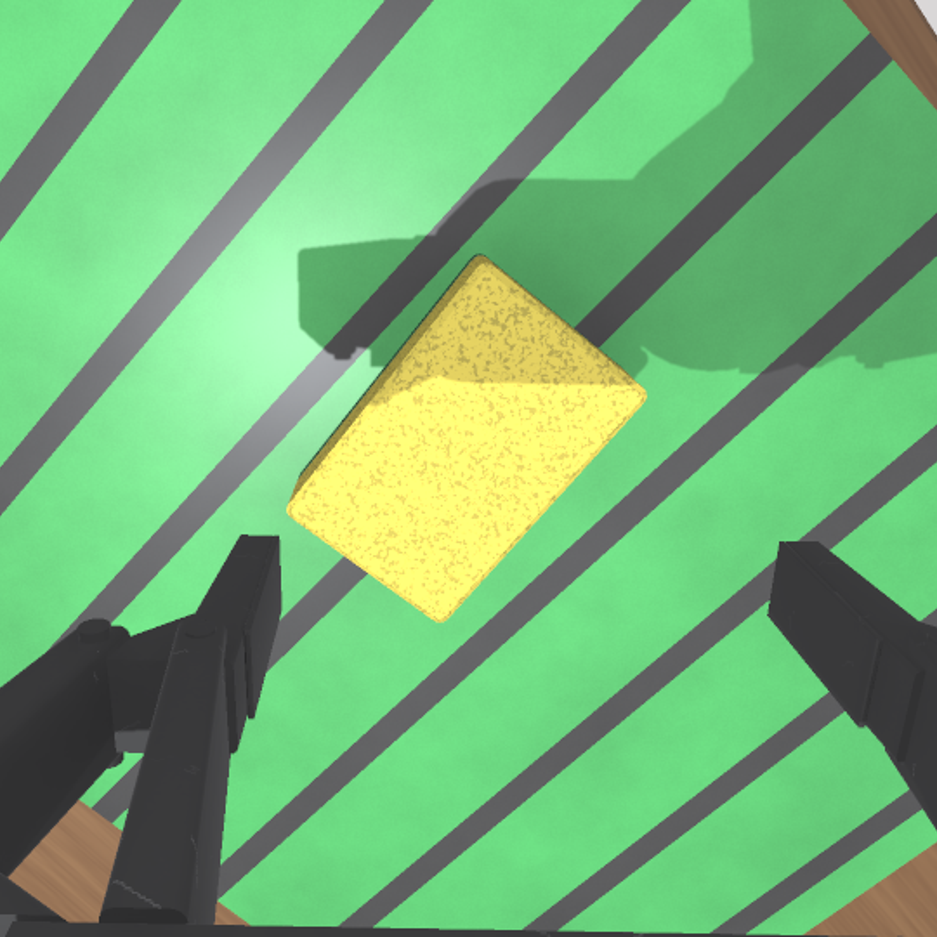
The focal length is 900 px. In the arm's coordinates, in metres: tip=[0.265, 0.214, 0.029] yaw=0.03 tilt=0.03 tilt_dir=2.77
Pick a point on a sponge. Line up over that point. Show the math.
Sponge: pixel (462, 441)
Where the gripper would land: (487, 431)
Offset right in the image ≈ -0.007 m
Offset up in the image ≈ -0.004 m
Image right, in the arm's axes = (cos(yaw), sin(yaw)) = (cos(0.03), sin(0.03)) = (1.000, 0.030)
Image up, in the arm's axes = (-sin(yaw), cos(yaw)) = (-0.030, 1.000)
Move = offset right × image right + offset up × image up = -0.007 × (1.000, 0.030) + (-0.004) × (-0.030, 1.000) = (-0.007, -0.004) m
Target = tip + move = (0.265, 0.214) + (-0.007, -0.004) = (0.258, 0.210) m
Distance to move = √((-0.007)² + (-0.004)²) = 0.008 m
Lined up to begin with (within 0.02 m)? 0.008 < 0.02, so yes
